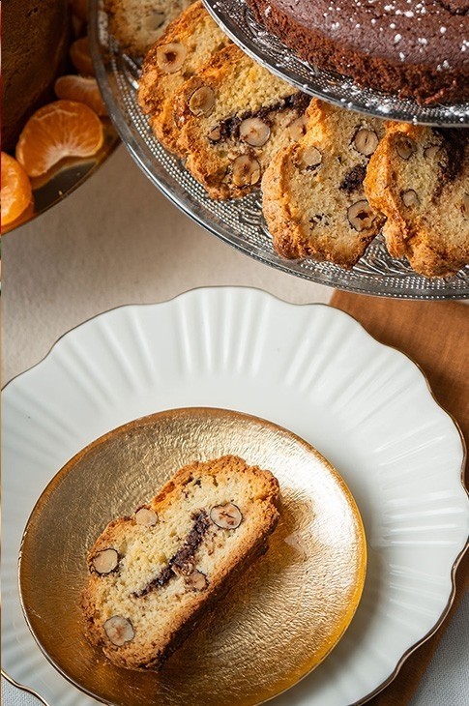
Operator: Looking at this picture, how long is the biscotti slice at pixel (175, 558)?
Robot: 0.095 m.
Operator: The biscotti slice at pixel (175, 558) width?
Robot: 0.050 m wide.
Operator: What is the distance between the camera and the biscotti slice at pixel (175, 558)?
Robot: Around 0.583 m.
